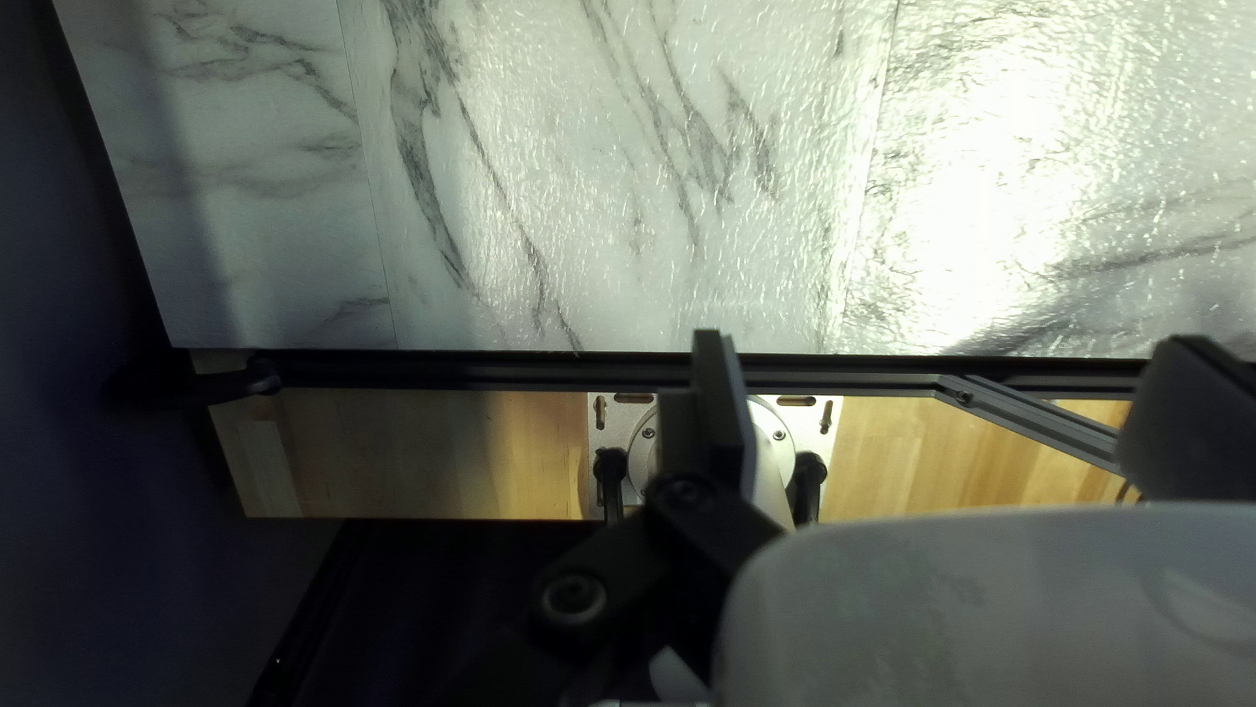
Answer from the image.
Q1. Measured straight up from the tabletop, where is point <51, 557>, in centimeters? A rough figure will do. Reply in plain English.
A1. Relative to the tabletop, the height of point <51, 557> is 12 cm.

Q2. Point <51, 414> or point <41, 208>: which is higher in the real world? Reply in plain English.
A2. Of point <51, 414> and point <41, 208>, point <51, 414> is higher.

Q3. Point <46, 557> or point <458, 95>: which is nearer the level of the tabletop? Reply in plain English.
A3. The one that's lower is point <458, 95>.

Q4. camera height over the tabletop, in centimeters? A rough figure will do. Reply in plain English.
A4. The camera is 44 cm above the tabletop.

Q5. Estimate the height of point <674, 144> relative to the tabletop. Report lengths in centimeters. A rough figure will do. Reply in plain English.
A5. Point <674, 144> is 0 cm above the tabletop.

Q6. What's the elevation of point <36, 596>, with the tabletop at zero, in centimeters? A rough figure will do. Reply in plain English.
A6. Point <36, 596> is 14 cm above the tabletop.

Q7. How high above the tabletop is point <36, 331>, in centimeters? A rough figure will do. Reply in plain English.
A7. Point <36, 331> is 7 cm above the tabletop.

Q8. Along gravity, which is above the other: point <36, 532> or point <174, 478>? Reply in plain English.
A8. The one that's higher is point <36, 532>.

